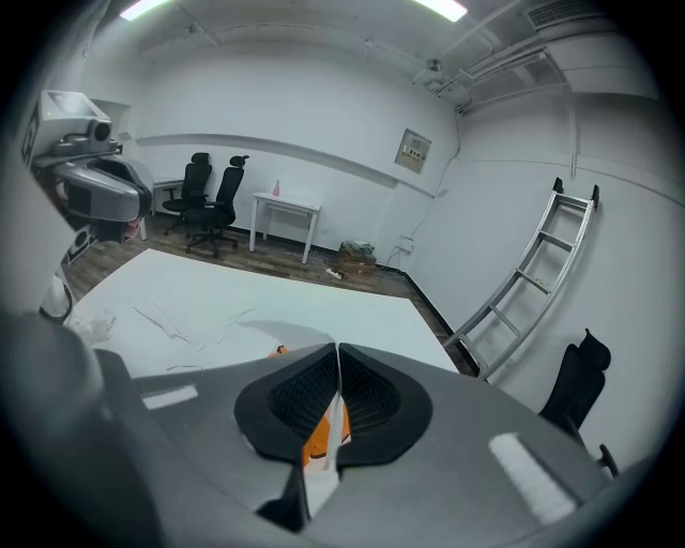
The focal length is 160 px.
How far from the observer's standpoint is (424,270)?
215.4 centimetres

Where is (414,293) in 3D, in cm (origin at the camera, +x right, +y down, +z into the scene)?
(100.2, 36.9, 220.7)

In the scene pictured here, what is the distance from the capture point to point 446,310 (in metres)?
1.641

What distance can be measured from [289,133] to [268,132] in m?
0.284

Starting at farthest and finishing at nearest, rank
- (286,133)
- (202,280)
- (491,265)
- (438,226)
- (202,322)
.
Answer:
(438,226), (286,133), (491,265), (202,280), (202,322)

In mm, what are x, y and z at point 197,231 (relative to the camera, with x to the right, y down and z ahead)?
(-2033, -503, 1733)

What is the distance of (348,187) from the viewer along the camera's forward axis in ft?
6.750

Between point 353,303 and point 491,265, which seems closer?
point 353,303

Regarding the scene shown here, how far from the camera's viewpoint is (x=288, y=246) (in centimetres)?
234.6

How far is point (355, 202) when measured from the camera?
7.091 feet

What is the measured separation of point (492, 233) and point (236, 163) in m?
2.860

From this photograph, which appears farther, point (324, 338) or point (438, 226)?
point (438, 226)

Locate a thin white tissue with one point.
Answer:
[335, 424]

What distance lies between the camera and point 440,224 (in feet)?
6.439

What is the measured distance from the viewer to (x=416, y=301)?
2041 mm

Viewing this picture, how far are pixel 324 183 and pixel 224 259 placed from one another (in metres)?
1.581

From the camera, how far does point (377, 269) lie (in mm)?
2562

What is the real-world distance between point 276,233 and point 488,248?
8.805ft
